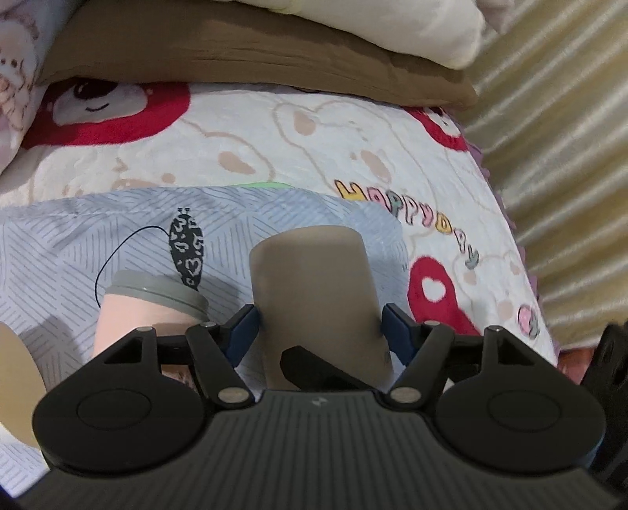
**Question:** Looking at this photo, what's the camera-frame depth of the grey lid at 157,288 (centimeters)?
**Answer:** Around 12 centimeters.

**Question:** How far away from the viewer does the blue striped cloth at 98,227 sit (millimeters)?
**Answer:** 164 millimeters.

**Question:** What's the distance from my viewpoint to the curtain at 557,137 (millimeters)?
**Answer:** The curtain at 557,137 sits about 565 millimeters away.

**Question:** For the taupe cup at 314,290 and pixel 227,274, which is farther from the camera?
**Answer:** Pixel 227,274 is the more distant one.

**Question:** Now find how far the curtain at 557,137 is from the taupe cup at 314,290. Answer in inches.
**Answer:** It comes to 34 inches.

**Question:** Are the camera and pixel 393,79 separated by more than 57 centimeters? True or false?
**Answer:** false

